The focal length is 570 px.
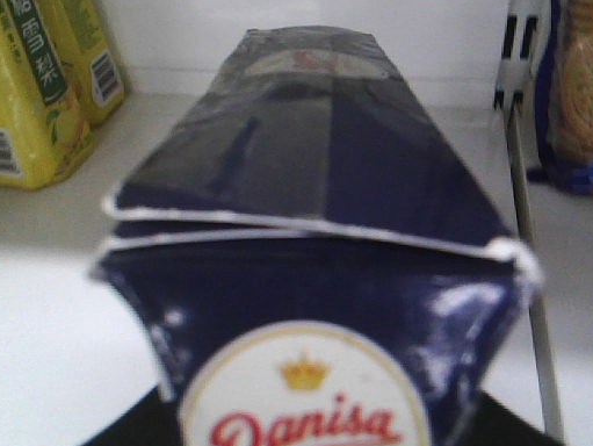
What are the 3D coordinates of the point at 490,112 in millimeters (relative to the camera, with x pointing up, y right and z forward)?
(73, 128, 376)

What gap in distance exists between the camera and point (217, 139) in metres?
0.084

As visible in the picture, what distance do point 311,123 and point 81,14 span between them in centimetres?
32.7

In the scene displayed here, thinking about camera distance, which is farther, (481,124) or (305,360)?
(481,124)

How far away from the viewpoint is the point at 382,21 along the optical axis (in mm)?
364

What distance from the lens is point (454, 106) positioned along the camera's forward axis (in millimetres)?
386

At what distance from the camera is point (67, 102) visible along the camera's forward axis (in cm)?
34.3

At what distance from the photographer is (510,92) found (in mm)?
374

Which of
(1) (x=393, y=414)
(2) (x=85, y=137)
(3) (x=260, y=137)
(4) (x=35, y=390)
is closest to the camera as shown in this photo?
(1) (x=393, y=414)

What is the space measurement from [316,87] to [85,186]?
27.0 cm

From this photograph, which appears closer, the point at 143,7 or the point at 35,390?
the point at 35,390

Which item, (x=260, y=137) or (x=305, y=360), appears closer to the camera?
(x=305, y=360)

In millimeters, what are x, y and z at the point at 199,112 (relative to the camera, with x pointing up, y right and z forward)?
(19, -17, 100)

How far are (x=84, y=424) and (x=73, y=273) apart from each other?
0.287 feet

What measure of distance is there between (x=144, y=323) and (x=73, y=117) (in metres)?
0.318

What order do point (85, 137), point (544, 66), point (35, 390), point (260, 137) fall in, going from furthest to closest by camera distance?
point (85, 137) > point (544, 66) > point (35, 390) > point (260, 137)

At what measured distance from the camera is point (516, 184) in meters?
0.315

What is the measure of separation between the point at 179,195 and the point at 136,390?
181 mm

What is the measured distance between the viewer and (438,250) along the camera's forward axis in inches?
2.45

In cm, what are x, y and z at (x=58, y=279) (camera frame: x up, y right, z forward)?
(-2.7, -11.4, 28.2)

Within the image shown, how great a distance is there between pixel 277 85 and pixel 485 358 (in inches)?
2.56

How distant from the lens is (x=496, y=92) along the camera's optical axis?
0.376 metres

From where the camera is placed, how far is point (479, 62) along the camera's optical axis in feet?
1.199
